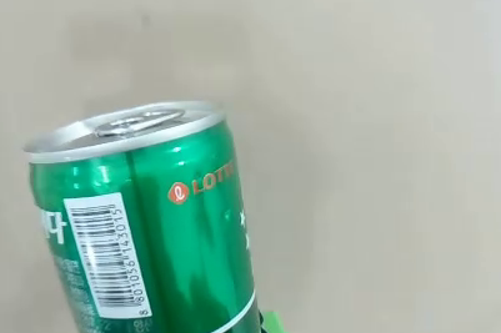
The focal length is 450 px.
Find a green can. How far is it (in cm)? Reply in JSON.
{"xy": [136, 190], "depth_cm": 9.7}
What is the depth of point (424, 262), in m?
0.263
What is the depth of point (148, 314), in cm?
10.8
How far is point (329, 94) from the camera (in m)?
0.222
